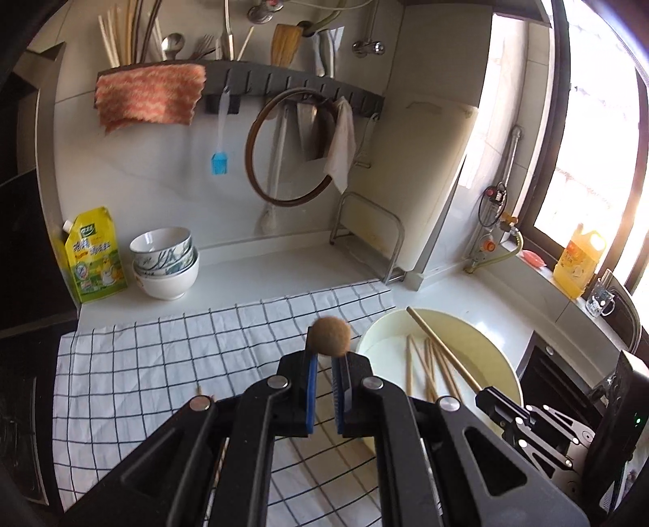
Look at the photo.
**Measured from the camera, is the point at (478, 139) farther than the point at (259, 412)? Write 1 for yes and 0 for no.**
1

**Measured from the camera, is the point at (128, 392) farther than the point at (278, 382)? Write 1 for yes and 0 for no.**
1

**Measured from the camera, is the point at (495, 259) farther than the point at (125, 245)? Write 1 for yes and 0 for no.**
1

